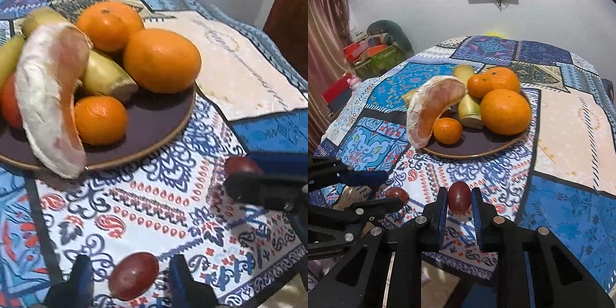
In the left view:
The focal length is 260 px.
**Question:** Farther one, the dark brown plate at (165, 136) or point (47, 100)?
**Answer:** dark brown plate at (165, 136)

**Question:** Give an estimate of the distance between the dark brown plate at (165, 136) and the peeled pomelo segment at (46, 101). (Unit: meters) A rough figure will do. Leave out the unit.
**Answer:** 0.08

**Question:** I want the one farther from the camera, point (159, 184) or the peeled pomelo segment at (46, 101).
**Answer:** point (159, 184)

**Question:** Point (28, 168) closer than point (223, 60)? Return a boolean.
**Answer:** true

